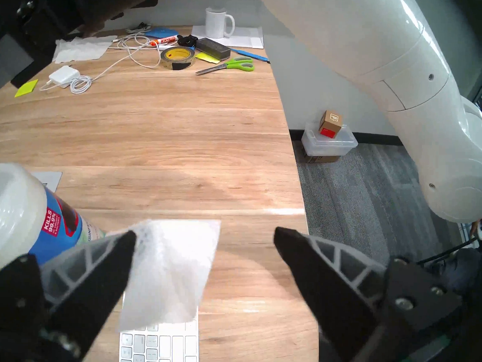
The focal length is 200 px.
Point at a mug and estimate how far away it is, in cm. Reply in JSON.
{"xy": [215, 17], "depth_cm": 67.5}
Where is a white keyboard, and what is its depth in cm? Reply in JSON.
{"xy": [156, 354], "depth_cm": 24.9}
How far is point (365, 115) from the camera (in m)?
1.263
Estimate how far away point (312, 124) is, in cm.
132.3
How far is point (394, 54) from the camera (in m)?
0.105
